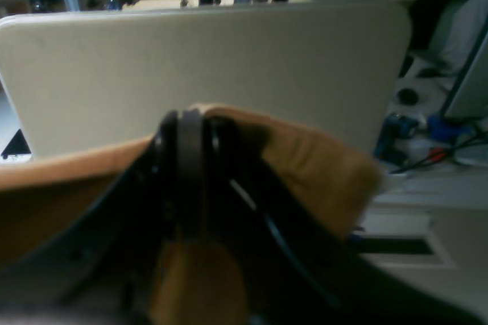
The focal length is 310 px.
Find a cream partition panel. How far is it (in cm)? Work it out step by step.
Pixel: (203, 59)
Edge pixels: (0, 80), (397, 76)
Apparent size = sqrt((397 - 0)^2 + (80 - 76)^2) = 397 px
Physical size: about 73.7 cm
Depth = focal length * physical size / apparent size = 310 * 73.7 / 397 = 57.5 cm
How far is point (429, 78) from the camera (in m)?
1.306
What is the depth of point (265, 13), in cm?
50.5
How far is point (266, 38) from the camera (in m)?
0.529
